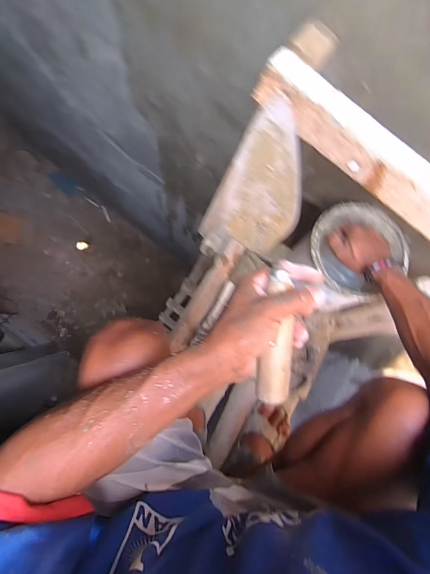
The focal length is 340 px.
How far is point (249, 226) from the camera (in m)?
0.302
